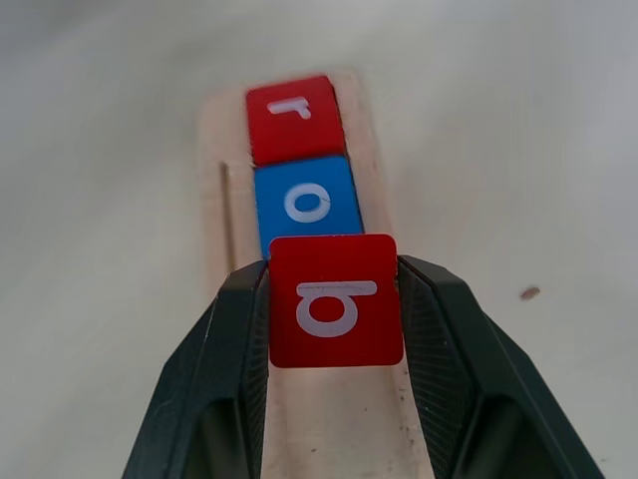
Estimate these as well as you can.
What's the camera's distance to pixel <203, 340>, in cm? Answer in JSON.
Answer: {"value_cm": 7}
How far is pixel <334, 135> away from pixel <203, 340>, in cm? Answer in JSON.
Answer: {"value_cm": 8}
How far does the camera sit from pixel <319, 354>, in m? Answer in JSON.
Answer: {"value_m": 0.09}
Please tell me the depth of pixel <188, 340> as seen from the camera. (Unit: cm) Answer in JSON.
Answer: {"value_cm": 7}
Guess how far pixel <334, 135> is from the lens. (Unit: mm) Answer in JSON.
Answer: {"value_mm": 128}
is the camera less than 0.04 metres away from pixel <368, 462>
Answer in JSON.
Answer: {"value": false}
